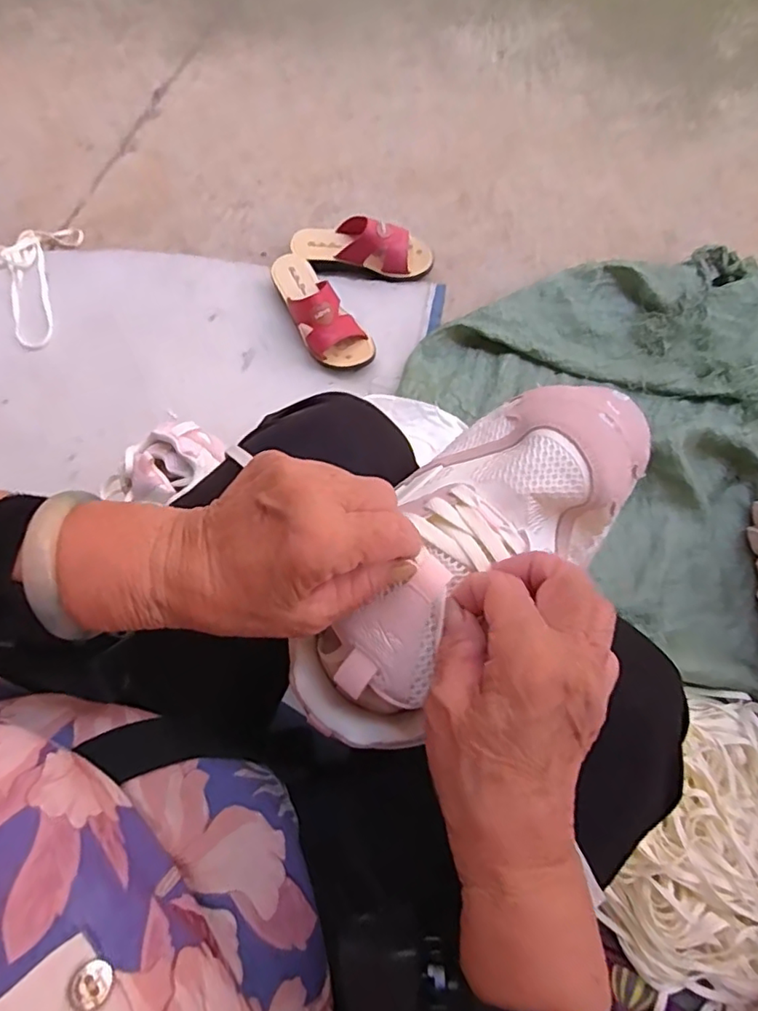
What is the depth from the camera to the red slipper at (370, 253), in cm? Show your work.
Edge pixels: (295, 232), (433, 262)
Actual size parallel to the image plane ≈ 23.0 cm
Apparent size = √((433 - 295)² + (262 - 232)²) = 141 px
Focal length ≈ 580 px
Depth = focal length × actual size / apparent size = 580 × 23.0 / 141 = 94.6 cm
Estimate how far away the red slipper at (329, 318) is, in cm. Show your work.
Edge pixels: (278, 257), (362, 367)
Actual size parallel to the image plane ≈ 21.3 cm
Apparent size = √((362 - 278)² + (367 - 257)²) = 138 px
Depth = focal length × actual size / apparent size = 580 × 21.3 / 138 = 89.5 cm
